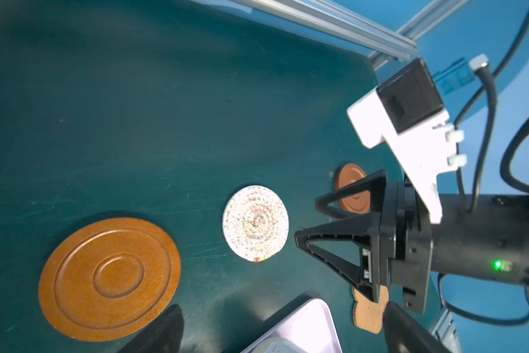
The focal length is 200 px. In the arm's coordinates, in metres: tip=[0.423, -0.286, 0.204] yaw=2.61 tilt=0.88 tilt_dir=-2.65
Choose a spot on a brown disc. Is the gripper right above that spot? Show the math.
Brown disc: at (112, 270)
Where the gripper would land: (199, 275)
Offset right in the picture ≈ -0.084 m
Offset up in the picture ≈ 0.010 m
Picture right, in the arm's axes = (cos(yaw), sin(yaw)) = (cos(2.61), sin(2.61)) = (-0.862, 0.507)
Picture up, in the arm's axes = (-sin(yaw), cos(yaw)) = (-0.507, -0.862)
Move = offset right × picture right + offset up × picture up = -0.084 × (-0.862, 0.507) + 0.010 × (-0.507, -0.862) = (0.067, -0.051) m
New position = tip + move = (0.423, -0.286) + (0.067, -0.051) = (0.490, -0.337) m
Length of the move = √(0.067² + (-0.051)²) = 0.084 m
Lined up (within 0.02 m)? 0.084 ≥ 0.02, so no
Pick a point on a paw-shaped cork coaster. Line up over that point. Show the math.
Paw-shaped cork coaster: at (368, 311)
Where the gripper would land: (199, 275)
Offset right in the picture ≈ 0.325 m
Offset up in the picture ≈ -0.081 m
Picture right, in the arm's axes = (cos(yaw), sin(yaw)) = (cos(2.61), sin(2.61)) = (-0.862, 0.507)
Picture up, in the arm's axes = (-sin(yaw), cos(yaw)) = (-0.507, -0.862)
Move = offset right × picture right + offset up × picture up = 0.325 × (-0.862, 0.507) + (-0.081) × (-0.507, -0.862) = (-0.239, 0.235) m
New position = tip + move = (0.423, -0.286) + (-0.239, 0.235) = (0.184, -0.051) m
Length of the move = √((-0.239)² + 0.235²) = 0.335 m
Lined up to begin with (within 0.02 m)? 0.335 ≥ 0.02, so no
